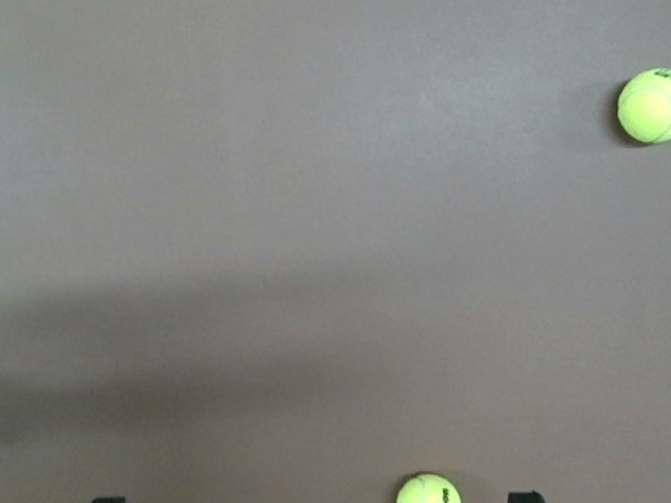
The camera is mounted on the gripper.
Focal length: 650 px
Q: How far from the camera would you say the spot at pixel 626,468 is (inches)?
A: approximately 26.3 inches
Q: How far from the camera would you say the spot at pixel 195,117 is (inches)?
A: approximately 25.7 inches
Q: How far from the camera would you say the spot at pixel 97,378 is (inches)?
A: approximately 27.4 inches
